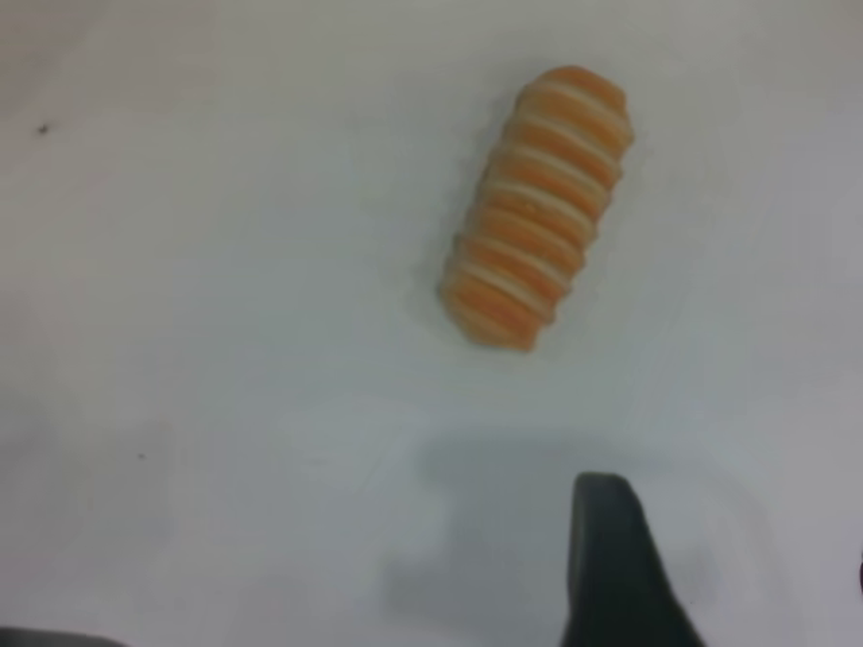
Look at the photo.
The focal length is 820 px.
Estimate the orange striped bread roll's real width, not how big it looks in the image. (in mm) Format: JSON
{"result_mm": 60}
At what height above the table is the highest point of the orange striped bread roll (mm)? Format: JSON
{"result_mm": 44}
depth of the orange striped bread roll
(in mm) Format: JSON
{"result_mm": 382}
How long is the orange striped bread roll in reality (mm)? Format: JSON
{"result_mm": 143}
